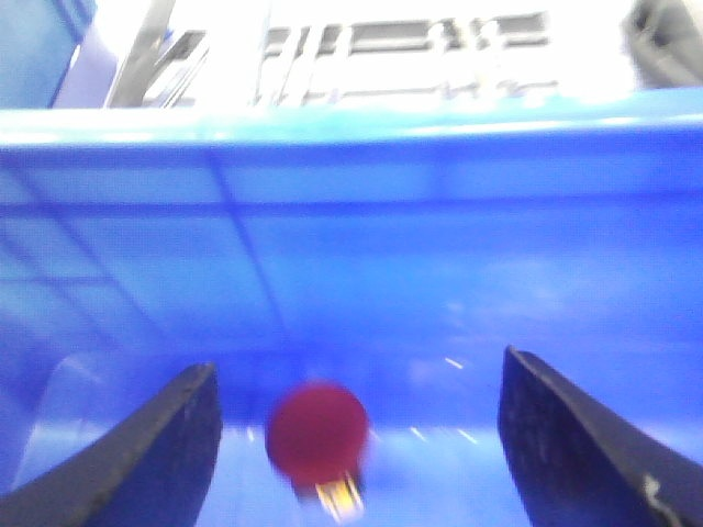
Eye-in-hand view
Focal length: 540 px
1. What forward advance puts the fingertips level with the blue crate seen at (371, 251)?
roughly 109 mm
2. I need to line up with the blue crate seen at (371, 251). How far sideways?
right 6 mm
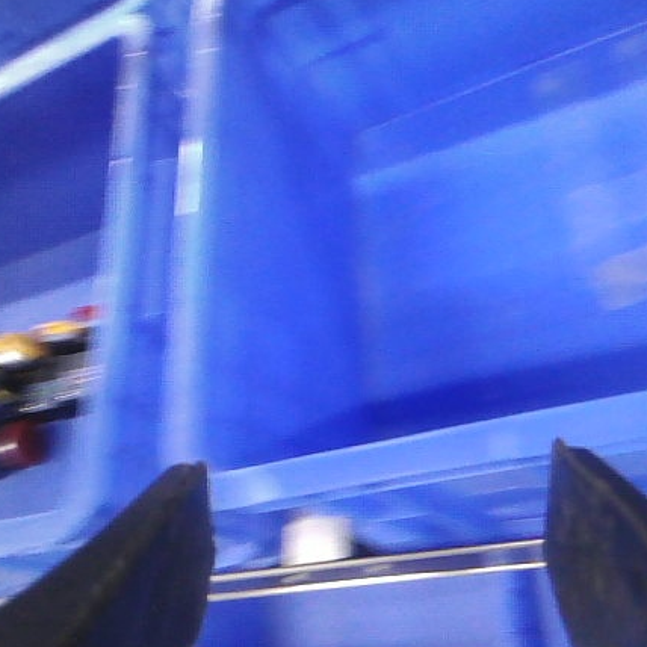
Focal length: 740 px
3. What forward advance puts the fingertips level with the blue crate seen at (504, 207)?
roughly 383 mm
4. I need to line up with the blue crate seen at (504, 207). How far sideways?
right 87 mm
